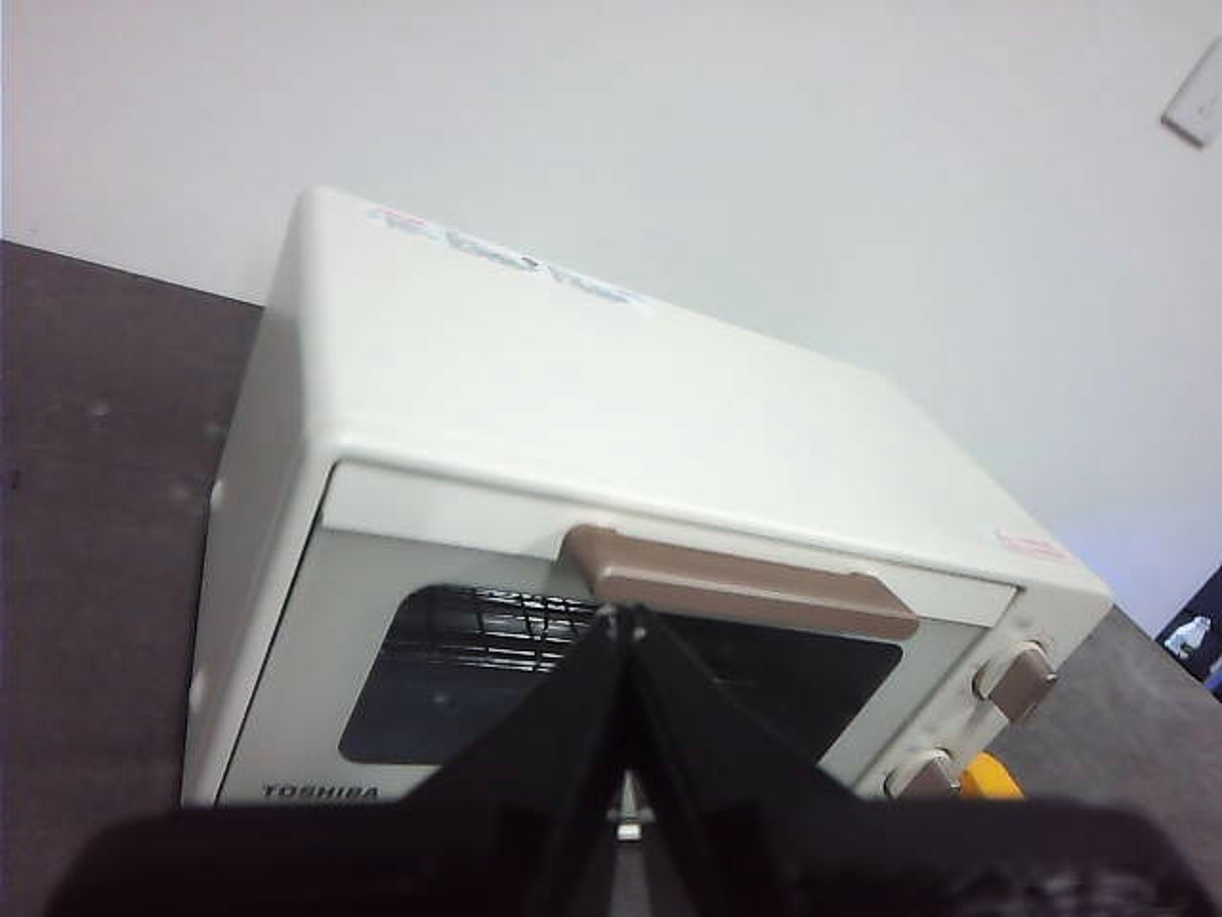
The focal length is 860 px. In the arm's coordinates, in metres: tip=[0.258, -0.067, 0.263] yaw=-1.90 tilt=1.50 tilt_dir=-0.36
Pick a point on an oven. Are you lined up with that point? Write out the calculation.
Oven: at (573, 442)
Where the gripper would land if it went straight down: (508, 887)
Offset right in the image ≈ -0.001 m
Offset up in the image ≈ 0.163 m
Image right, in the arm's axes = (cos(yaw), sin(yaw)) = (cos(-1.90), sin(-1.90)) = (-0.323, -0.946)
Image up, in the arm's axes = (-sin(yaw), cos(yaw)) = (0.946, -0.323)
Move = offset right · image right + offset up · image up = -0.001 · (-0.323, -0.946) + 0.163 · (0.946, -0.323) = (0.155, -0.052) m
New position = tip + move = (0.258, -0.067) + (0.155, -0.052) = (0.413, -0.119) m
Distance to move = √(0.155² + (-0.052)²) = 0.163 m
Lined up (within 0.02 m)? 0.163 ≥ 0.02, so no
